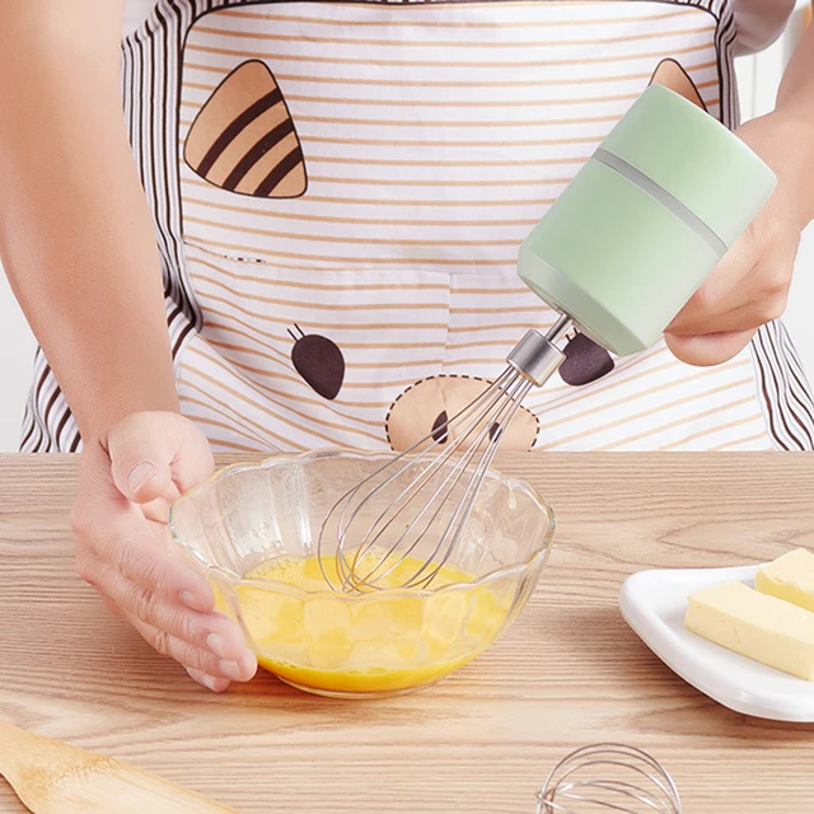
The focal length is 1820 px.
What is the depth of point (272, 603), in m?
0.854
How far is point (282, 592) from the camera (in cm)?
84.4
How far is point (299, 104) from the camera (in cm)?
119.7
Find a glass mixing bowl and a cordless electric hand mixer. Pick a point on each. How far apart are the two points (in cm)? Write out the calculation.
Glass mixing bowl: at (368, 620), depth: about 84.5 cm
Cordless electric hand mixer: at (594, 291), depth: about 83.0 cm
Offset in the image plane: about 18.4 cm
Depth offset = 84.5 - 83.0 = 1.5 cm
Straight-line distance = sqrt(offset in the image plane^2 + depth offset^2) = sqrt(18.4^2 + 1.5^2) = 18.5 cm
